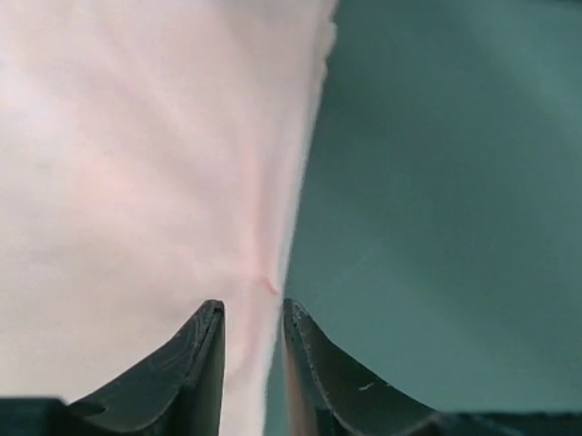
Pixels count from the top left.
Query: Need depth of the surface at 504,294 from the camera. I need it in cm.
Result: Maybe 26.0 centimeters.
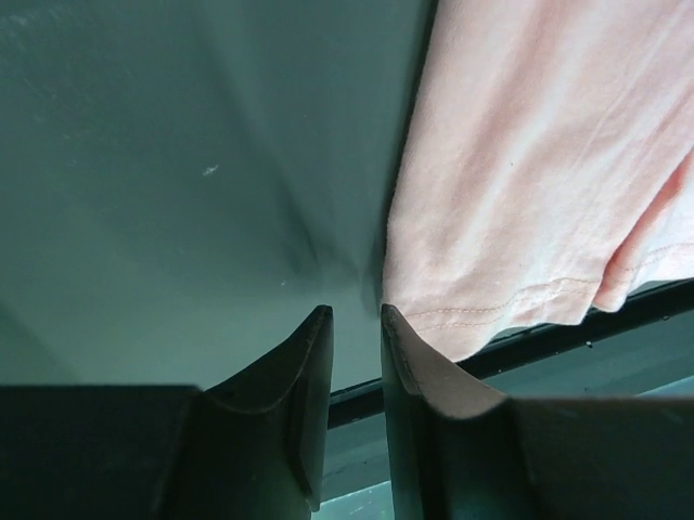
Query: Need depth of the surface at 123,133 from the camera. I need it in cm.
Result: Maybe 9.8 centimeters.
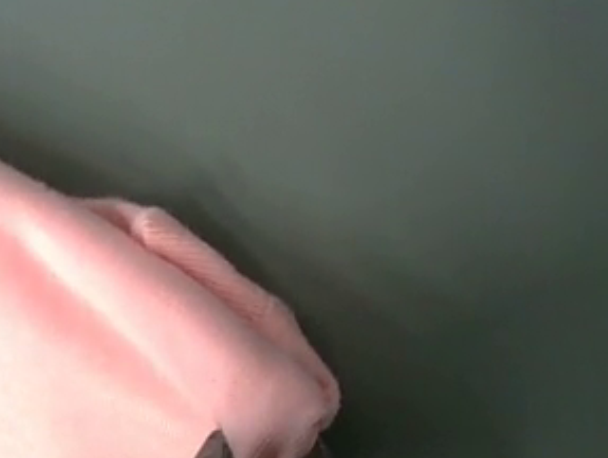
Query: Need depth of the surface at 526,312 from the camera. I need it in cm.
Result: Maybe 11.9 centimeters.
